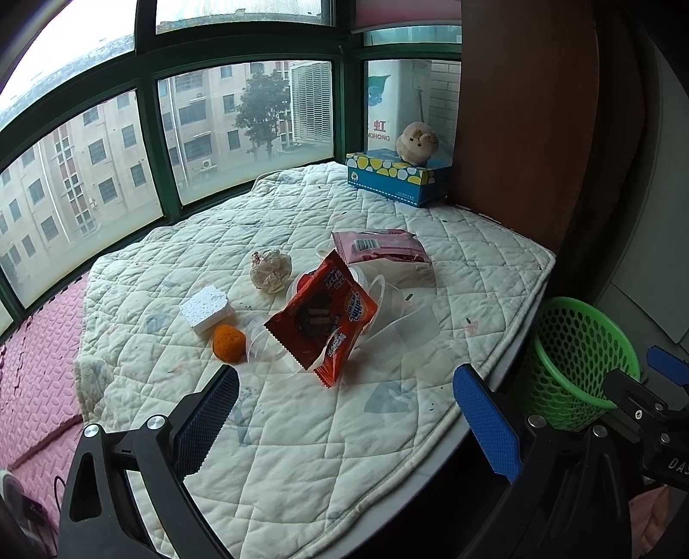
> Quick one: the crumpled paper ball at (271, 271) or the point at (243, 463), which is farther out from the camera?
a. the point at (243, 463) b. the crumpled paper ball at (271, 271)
b.
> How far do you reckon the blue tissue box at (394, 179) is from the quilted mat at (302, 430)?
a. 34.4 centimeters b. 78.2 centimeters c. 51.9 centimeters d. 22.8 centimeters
c.
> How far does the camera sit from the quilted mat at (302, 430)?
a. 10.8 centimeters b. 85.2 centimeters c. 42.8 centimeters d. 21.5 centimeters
d.
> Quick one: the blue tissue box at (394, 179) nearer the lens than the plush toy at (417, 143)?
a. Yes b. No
b.
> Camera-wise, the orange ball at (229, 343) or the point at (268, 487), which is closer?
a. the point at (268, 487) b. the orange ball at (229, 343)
a.
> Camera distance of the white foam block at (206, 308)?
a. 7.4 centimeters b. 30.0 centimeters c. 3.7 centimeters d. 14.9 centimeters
b.
